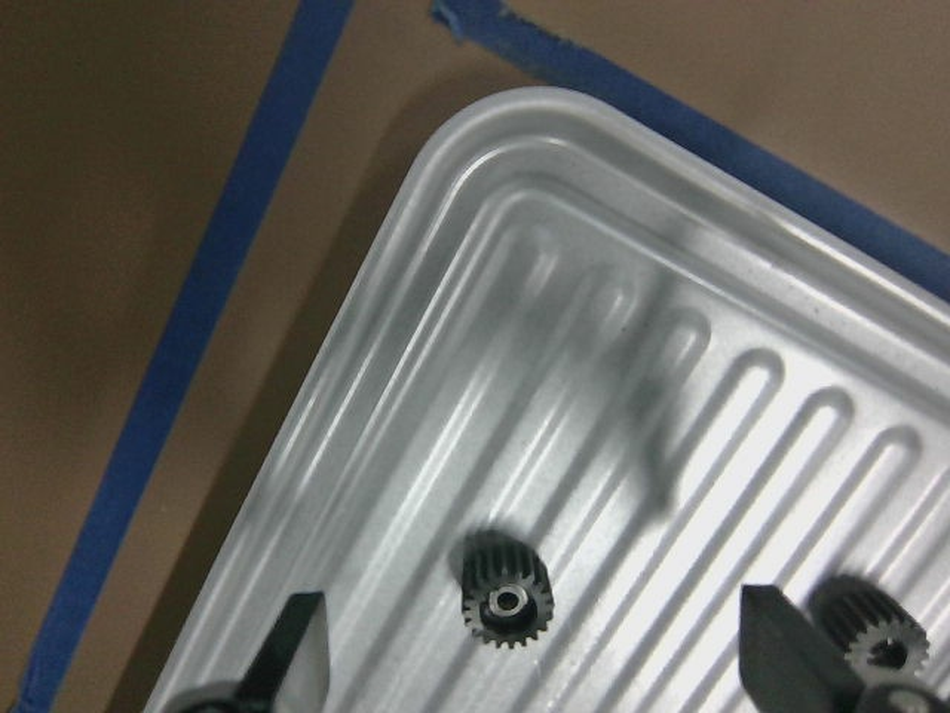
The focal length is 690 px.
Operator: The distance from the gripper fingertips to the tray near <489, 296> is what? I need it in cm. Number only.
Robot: 7.2
